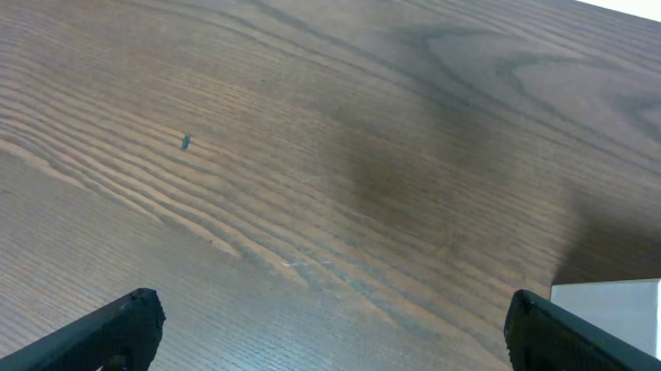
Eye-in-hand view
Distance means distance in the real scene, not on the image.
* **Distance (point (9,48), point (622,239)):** 23.6 in
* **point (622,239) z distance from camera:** 11.4 in
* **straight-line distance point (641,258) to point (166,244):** 15.0 in
